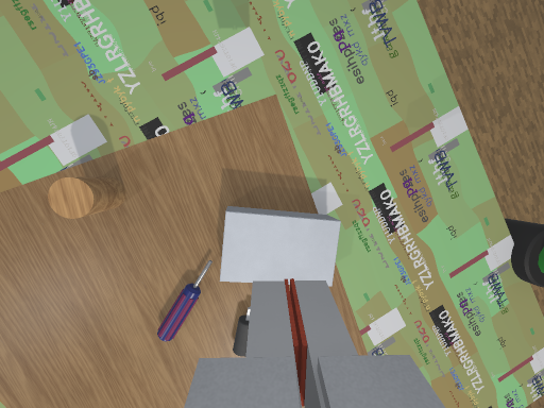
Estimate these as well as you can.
[INFO] the screwdriver offset from the jaw tips along pointing direction: 15.7 centimetres
[INFO] the cylinder offset from the jaw tips along pointing direction: 12.6 centimetres
[INFO] the box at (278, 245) offset from the jaw tips along pointing direction: 15.5 centimetres
[INFO] the surface at (122, 390) offset from the jaw tips along pointing direction: 15.4 centimetres
[INFO] the surface at (234, 126) offset from the jaw tips along pointing direction: 21.2 centimetres
